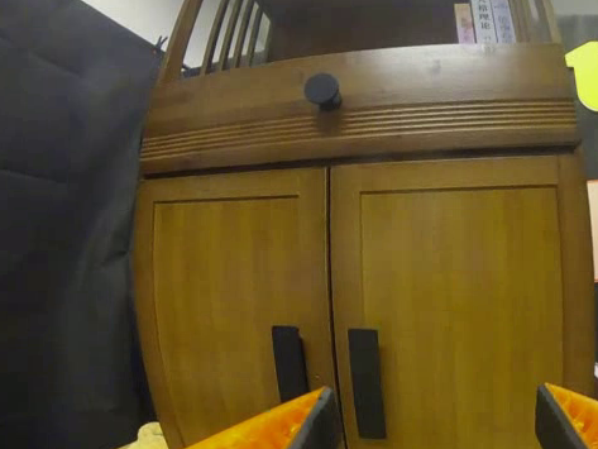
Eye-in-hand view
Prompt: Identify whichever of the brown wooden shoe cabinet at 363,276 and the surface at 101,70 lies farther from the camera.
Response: The surface at 101,70 is more distant.

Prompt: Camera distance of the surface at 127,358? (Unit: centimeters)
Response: Depth: 124.7 centimeters.

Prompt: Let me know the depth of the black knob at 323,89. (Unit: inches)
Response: Roughly 16.2 inches.

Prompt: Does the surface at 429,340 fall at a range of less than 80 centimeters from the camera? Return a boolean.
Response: True

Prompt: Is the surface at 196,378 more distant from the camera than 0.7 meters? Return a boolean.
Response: False

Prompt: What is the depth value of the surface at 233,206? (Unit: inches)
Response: 18.5 inches or so.

